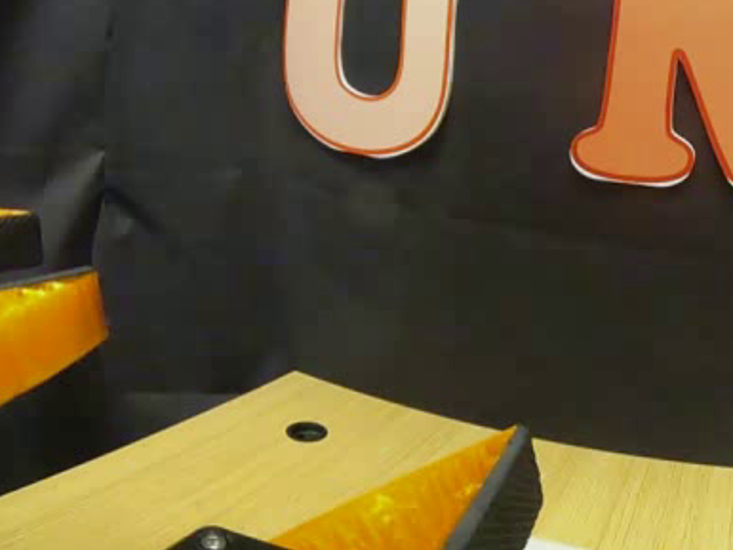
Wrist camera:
<question>Need the farther of the point at (296, 459) and the point at (172, 113) from the camera.</question>
<answer>Probably the point at (172, 113).</answer>
<question>What's the camera depth reading for the point at (713, 242)?</question>
<answer>I'd say 50 cm.</answer>
<question>Report the point-to-point distance between the point at (564, 130) and the point at (713, 242).</question>
<answer>roughly 19 cm</answer>
<question>Compare the point at (469, 187) with the point at (564, 130): which one is closer to the camera?</question>
<answer>Going with the point at (564, 130).</answer>
<question>camera to the point at (484, 299) distance pls</question>
<answer>70 cm from the camera.</answer>
